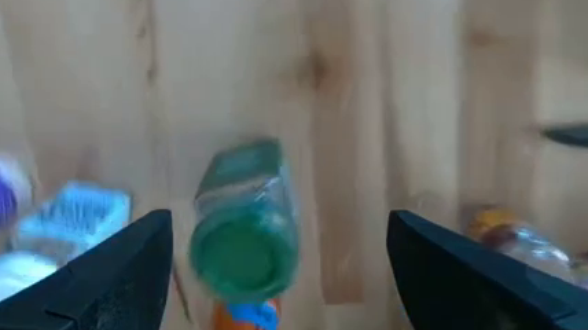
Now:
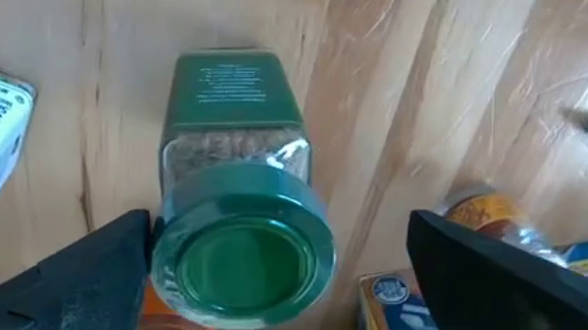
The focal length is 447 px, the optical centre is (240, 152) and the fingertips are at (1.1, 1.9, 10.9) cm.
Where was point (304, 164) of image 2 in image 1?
[276, 193]
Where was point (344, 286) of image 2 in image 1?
[398, 318]
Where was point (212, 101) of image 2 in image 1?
[225, 171]
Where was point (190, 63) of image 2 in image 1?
[219, 157]
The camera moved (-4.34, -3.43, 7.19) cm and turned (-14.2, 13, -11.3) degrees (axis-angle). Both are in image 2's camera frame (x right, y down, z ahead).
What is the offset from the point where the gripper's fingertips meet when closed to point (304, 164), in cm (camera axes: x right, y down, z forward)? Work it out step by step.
Match in image 1: (276, 193)
Lens distortion: small
Corrected for the turn = (276, 193) rotated by (14.2, -13, 11.3) degrees = (176, 78)
Shift in x = 176 − 304 = -128 px
Pixels from centre = 176 − 240 = -64 px
Depth = (focal length × move right − pixels from centre × move ahead) ÷ shift = (447 × (-4.34) − (-64) × 7.19) ÷ (-128) = (-1939.98 − (-460.16)) ÷ (-128) = -1479.82 ÷ (-128) = 11.6 cm
Right of the camera = (x − centre x) × depth ÷ focal length = (304 − 240) × 11.6 ÷ 447 = 1.7 cm
Down from the camera = (y − centre y) × depth ÷ focal length = (164 − 152) × 11.6 ÷ 447 = 0.3 cm
From the fingertips = (right, down, depth) − fingertips = (1.7, 0.3, 11.6) − (1.1, 1.9, 10.9) = (0.6, -1.6, 0.7) cm
Between the fingers? maybe
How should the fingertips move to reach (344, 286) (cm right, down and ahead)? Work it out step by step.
Match in image 1: (398, 318)
Lens distortion: small
Corrected for the turn = (398, 318) rotated by (14.2, -13, 11.3) degrees = (264, 211)
Shift in x = 264 − 344 = -80 px
Pixels from centre = 264 − 240 = 24 px
Depth = (focal length × move right − pixels from centre × move ahead) ÷ shift = (447 × (-4.34) − 24 × 7.19) ÷ (-80) = (-1939.98 − 172.56) ÷ (-80) = -2112.54 ÷ (-80) = 26.4 cm
Right of the camera = (x − centre x) × depth ÷ focal length = (344 − 240) × 26.4 ÷ 447 = 6.1 cm
Down from the camera = (y − centre y) × depth ÷ focal length = (286 − 152) × 26.4 ÷ 447 = 7.9 cm
From the fingertips = (right, down, depth) − fingertips = (6.1, 7.9, 26.4) − (1.1, 1.9, 10.9) = (5.0, 6.0, 15.5) cm
Between the fingers? no
